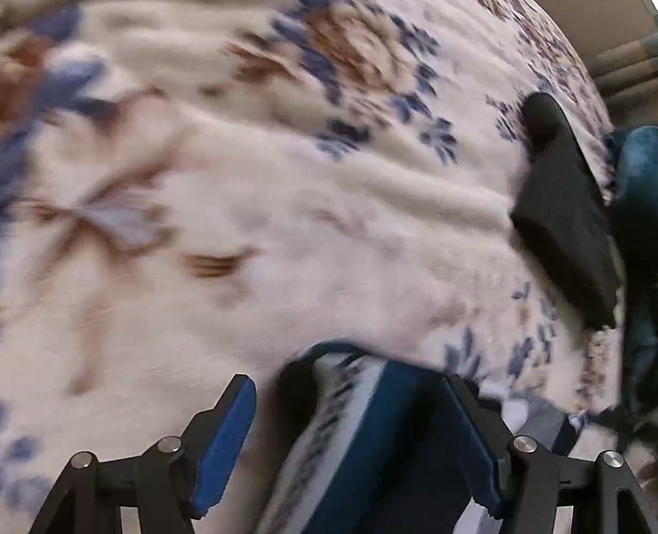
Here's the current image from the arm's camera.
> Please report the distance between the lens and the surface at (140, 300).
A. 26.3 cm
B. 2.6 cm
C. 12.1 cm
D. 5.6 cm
C
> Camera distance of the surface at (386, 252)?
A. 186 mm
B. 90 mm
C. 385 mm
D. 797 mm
A
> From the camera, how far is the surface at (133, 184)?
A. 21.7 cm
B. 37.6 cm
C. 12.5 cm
C
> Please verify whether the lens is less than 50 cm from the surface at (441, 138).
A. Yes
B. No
A
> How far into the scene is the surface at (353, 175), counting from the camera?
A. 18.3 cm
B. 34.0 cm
A
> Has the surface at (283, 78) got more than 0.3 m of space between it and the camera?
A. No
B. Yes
A
